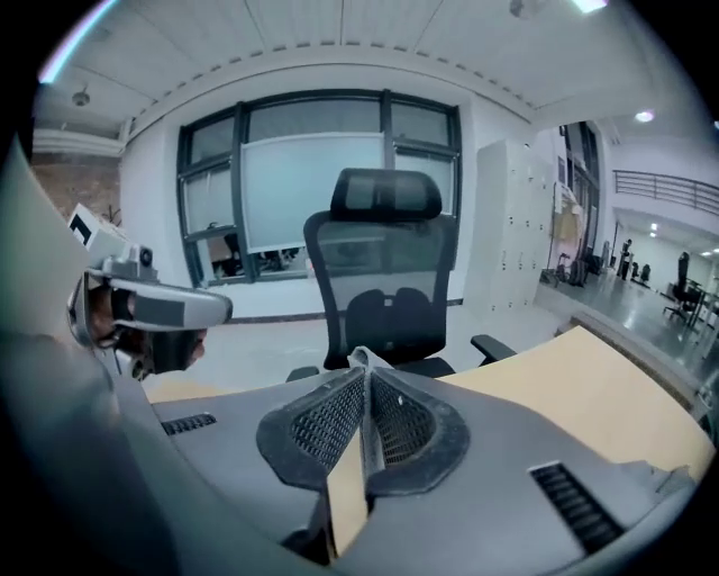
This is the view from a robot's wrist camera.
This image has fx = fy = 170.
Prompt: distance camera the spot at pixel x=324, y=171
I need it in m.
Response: roughly 1.59 m

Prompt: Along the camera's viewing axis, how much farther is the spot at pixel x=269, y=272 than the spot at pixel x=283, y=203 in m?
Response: roughly 0.29 m

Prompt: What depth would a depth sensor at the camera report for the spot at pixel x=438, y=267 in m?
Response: roughly 0.57 m

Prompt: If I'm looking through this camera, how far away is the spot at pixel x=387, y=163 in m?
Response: roughly 1.59 m

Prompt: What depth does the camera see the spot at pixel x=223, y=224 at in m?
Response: roughly 1.56 m

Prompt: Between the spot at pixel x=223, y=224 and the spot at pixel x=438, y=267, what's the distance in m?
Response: roughly 2.29 m

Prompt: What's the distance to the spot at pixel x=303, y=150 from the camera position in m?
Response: roughly 1.46 m

